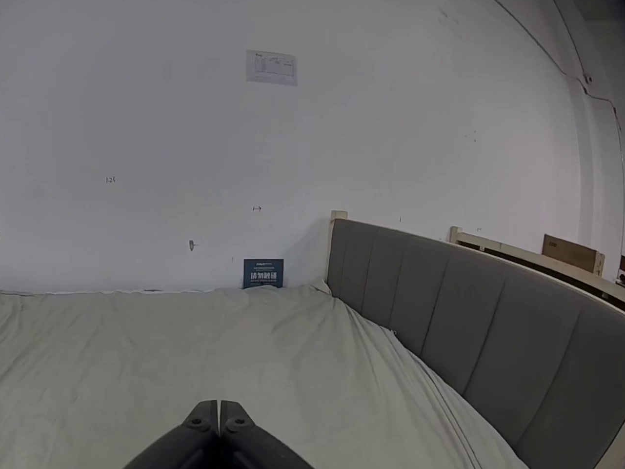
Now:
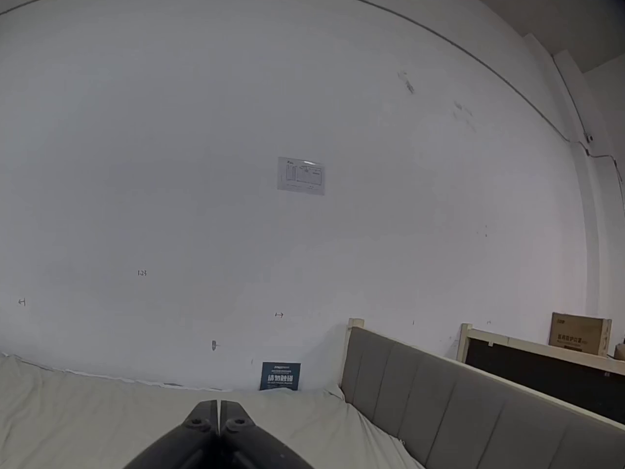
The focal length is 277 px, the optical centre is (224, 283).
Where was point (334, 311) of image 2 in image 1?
[316, 204]
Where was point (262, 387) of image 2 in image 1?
[245, 285]
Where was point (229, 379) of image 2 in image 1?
[210, 278]
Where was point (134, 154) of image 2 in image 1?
[92, 64]
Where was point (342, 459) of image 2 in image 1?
[330, 349]
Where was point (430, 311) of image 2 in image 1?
[417, 210]
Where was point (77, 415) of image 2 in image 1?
[54, 329]
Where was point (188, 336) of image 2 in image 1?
[164, 239]
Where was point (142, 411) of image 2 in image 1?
[120, 316]
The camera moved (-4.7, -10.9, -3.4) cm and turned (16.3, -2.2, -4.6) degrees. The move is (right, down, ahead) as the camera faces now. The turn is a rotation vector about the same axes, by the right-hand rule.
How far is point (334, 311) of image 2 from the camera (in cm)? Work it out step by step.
Same point in image 1: (316, 204)
Lens distortion: too large to triangulate
Estimated depth ≈ 119.6 cm
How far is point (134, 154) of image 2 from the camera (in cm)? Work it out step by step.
Same point in image 1: (92, 64)
Lens distortion: too large to triangulate
Estimated depth ≈ 114.5 cm
